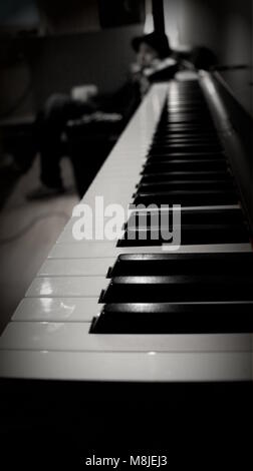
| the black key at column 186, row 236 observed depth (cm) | 49 |
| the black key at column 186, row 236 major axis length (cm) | 9 |
